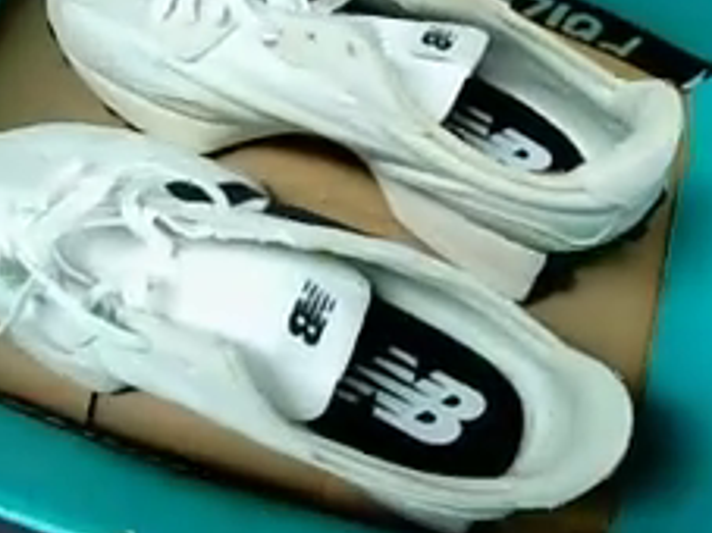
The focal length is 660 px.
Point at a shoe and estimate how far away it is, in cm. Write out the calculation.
Position in the image: (108, 249)
Edge pixels: (233, 427), (318, 224)
Size in pixels = √((318 − 233)² + (427 − 224)²) = 220 px
Real size ≈ 6.9 cm
Distance from the camera = focal length × real size ÷ size in pixels = 660 × 6.9 ÷ 220 = 20.7 cm
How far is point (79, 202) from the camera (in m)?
0.19
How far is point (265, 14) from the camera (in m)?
0.20
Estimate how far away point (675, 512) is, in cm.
25.9
